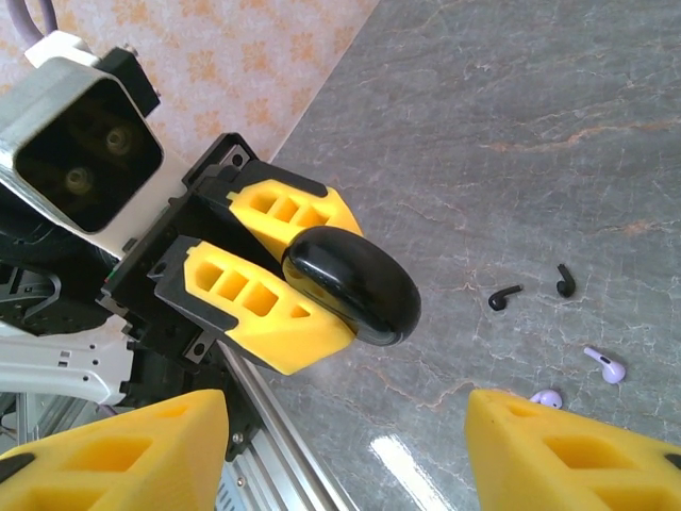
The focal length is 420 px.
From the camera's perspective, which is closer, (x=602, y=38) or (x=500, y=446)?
(x=500, y=446)

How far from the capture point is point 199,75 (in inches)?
26.82

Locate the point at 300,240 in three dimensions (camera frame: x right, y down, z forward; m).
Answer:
(-0.014, -0.004, 0.129)

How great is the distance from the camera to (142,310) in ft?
0.546

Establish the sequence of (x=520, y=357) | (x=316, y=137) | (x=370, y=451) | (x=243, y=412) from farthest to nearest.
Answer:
(x=316, y=137)
(x=243, y=412)
(x=370, y=451)
(x=520, y=357)

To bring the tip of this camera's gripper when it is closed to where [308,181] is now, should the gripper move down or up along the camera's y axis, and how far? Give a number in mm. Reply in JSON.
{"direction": "up", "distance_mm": 63}

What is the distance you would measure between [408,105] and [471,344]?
341mm

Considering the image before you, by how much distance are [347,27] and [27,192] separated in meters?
0.788

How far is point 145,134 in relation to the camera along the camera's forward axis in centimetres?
14.4

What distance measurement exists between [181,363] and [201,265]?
0.223 feet

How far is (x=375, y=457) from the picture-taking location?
41.2cm

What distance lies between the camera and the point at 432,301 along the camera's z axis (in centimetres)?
43.8

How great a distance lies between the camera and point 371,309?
12.2 centimetres

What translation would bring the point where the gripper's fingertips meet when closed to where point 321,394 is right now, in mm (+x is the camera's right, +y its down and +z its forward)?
(-27, 129, 386)

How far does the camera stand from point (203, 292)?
0.475ft

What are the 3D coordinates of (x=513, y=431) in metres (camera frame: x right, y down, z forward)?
(0.029, 0.031, 0.070)

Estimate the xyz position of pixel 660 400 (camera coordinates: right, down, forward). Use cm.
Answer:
(22.8, 10.7, 29.7)

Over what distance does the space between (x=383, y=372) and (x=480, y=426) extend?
1.212ft

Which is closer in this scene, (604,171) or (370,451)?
(604,171)

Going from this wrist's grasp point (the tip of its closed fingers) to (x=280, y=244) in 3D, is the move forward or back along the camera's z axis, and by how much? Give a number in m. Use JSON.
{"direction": "forward", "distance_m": 0.065}

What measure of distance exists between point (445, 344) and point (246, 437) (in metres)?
0.282

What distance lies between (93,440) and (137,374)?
18.14 inches

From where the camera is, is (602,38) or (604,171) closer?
(604,171)

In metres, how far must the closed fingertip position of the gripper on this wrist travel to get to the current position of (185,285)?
0.082

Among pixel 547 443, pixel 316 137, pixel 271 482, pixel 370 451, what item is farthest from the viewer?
pixel 316 137

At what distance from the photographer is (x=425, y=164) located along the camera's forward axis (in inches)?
20.32

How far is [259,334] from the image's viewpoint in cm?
13.5
